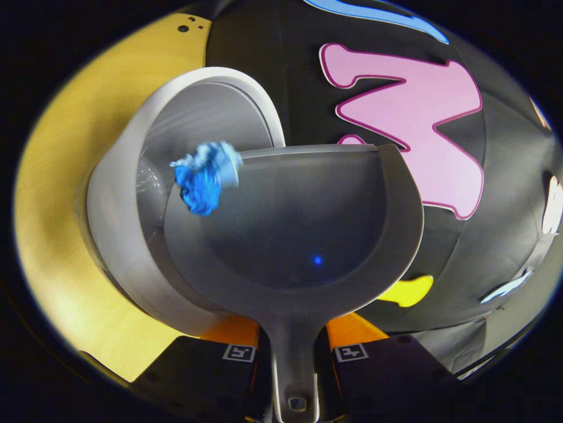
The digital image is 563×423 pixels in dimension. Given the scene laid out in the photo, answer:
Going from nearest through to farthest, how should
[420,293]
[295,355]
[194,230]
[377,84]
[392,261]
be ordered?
1. [295,355]
2. [392,261]
3. [194,230]
4. [377,84]
5. [420,293]

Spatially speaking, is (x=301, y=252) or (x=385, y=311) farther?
(x=385, y=311)

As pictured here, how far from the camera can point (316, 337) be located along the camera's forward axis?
0.254 feet

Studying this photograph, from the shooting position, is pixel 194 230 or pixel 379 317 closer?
pixel 194 230

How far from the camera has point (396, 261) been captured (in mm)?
101

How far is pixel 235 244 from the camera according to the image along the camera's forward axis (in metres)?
0.150

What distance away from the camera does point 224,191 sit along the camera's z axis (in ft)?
0.546

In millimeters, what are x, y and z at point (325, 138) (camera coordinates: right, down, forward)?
(77, -149, 308)

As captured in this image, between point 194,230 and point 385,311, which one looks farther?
point 385,311

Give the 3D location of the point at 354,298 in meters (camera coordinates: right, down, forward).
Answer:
(0.046, 0.063, 0.101)

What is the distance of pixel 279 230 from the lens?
0.151m

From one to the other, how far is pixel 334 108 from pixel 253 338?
36.1 cm

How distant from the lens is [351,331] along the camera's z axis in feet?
0.252

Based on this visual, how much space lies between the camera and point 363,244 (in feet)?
0.441

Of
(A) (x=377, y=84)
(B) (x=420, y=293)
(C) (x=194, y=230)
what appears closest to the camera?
(C) (x=194, y=230)

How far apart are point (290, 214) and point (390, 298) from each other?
455mm

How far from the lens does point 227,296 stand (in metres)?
0.109

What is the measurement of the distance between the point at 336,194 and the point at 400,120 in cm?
23.9

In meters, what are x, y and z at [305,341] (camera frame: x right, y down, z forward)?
(0.012, 0.078, 0.077)

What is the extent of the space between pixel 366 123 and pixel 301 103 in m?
0.126

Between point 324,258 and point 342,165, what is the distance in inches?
3.59

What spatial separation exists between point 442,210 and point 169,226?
0.428 m

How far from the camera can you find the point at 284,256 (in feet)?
0.473
